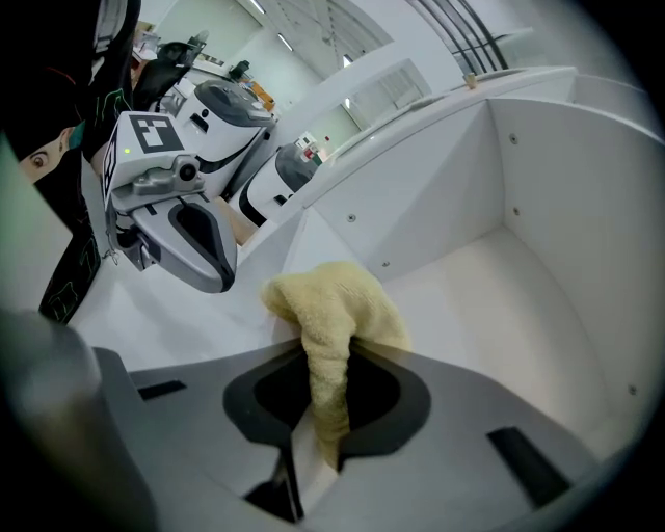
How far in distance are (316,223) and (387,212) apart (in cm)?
11.1

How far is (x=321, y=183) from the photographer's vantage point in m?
0.213

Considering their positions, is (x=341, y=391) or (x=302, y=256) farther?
(x=302, y=256)

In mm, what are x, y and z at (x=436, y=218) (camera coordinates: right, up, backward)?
(176, 74, -232)

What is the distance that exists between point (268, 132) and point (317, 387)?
5.193 feet

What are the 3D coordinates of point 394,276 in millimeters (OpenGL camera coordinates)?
(137, -32, -335)

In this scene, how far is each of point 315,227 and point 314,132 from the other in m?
6.632

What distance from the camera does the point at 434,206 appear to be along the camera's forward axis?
21.6cm

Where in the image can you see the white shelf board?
(499, 300)

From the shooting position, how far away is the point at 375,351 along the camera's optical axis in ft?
0.259

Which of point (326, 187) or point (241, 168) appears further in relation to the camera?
point (241, 168)

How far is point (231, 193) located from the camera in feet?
4.573

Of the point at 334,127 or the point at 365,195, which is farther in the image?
the point at 334,127

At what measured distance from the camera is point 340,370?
79mm

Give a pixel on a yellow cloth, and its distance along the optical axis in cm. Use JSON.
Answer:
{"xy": [339, 312], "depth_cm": 8.4}

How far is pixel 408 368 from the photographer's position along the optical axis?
0.193 feet

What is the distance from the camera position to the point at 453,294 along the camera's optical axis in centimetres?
23.7

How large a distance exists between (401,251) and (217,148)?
1186 millimetres

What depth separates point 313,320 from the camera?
80 millimetres
